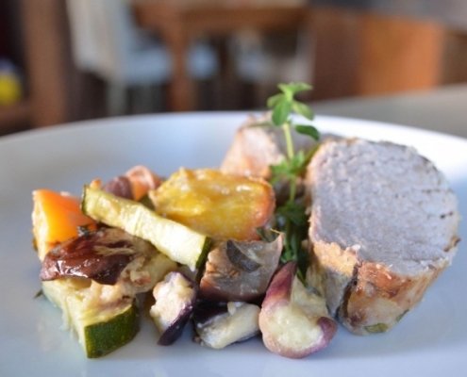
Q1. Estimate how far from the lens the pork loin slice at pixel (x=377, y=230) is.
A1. 33.0cm

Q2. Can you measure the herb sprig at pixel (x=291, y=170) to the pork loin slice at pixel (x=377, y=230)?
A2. 4.5cm

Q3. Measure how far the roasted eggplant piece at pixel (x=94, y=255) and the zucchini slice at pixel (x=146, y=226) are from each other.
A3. 2.2cm

